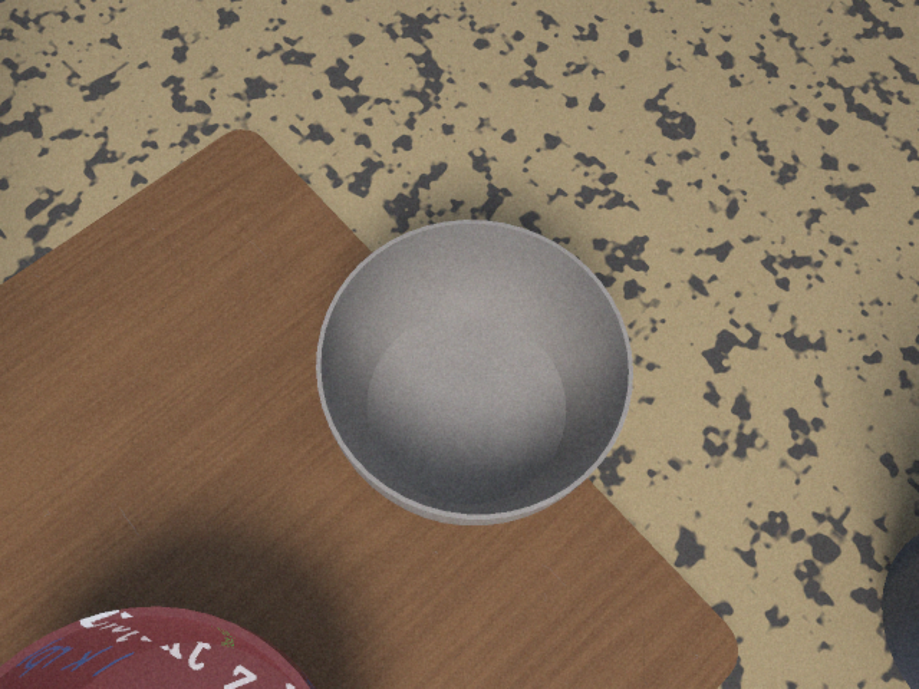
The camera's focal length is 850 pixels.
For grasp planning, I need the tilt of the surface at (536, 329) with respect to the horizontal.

61°

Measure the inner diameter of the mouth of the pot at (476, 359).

10.2 centimetres

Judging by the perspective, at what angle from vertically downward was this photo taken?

21°

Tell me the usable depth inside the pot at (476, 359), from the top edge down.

5.2 centimetres

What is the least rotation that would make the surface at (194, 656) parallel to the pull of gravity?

90°

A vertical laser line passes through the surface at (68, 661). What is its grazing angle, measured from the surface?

6°

